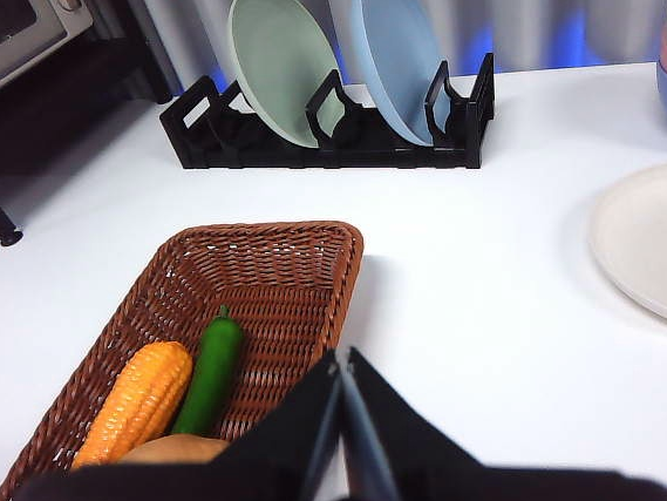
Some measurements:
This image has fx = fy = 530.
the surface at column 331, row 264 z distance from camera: 469 mm
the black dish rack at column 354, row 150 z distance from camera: 639 mm
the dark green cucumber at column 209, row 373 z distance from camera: 391 mm
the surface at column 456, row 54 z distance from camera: 752 mm
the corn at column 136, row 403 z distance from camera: 361 mm
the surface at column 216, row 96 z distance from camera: 739 mm
